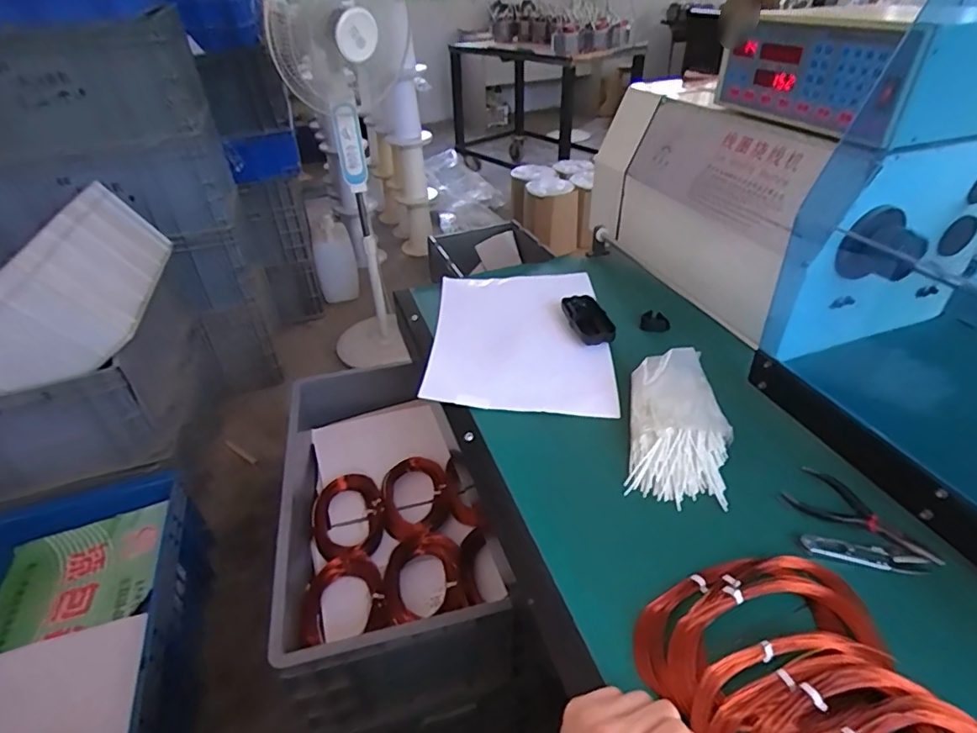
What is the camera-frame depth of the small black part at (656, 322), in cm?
77.7
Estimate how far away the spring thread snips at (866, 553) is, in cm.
46.2
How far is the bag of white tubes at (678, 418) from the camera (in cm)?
58.9
